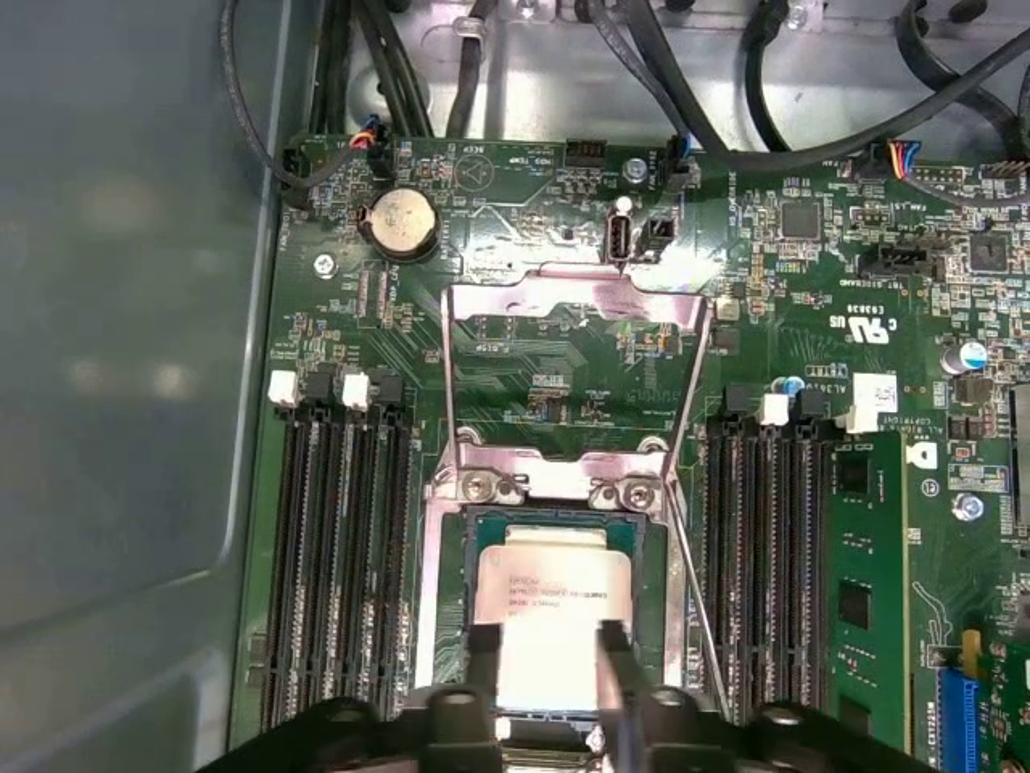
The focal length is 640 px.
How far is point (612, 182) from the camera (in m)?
0.200
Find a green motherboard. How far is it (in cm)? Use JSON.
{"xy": [845, 462], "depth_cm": 17.4}
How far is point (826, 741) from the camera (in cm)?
9.7
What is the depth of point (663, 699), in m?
0.113
